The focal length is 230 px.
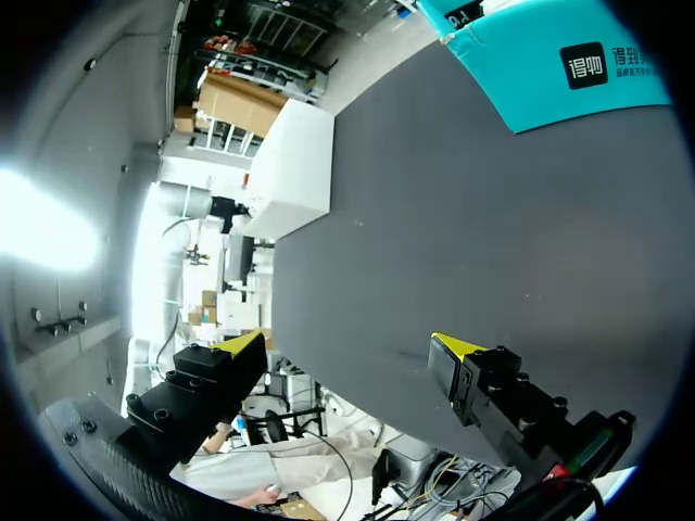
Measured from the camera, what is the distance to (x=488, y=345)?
0.685ft

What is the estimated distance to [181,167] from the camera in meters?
3.613

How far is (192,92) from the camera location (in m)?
2.817

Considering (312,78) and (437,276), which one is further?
(312,78)

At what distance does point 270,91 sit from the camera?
2.491 meters

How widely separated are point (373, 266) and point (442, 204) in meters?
0.156

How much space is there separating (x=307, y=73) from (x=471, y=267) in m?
3.720

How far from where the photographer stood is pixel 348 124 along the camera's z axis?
50.7 centimetres

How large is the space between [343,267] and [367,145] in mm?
253

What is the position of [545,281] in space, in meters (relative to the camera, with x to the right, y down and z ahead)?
(0.197, 0.025, 0.166)

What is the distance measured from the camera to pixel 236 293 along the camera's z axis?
3575 millimetres

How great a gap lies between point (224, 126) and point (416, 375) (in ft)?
16.072

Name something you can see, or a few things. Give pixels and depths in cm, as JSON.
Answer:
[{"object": "white box", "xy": [293, 173], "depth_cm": 47.1}]

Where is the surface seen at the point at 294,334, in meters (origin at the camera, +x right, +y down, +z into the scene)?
(-0.153, 0.222, 0.613)

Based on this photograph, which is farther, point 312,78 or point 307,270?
point 312,78

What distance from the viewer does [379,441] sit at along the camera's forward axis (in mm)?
1149

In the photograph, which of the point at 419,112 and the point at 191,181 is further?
the point at 191,181

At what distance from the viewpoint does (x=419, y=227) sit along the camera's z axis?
12.28 inches
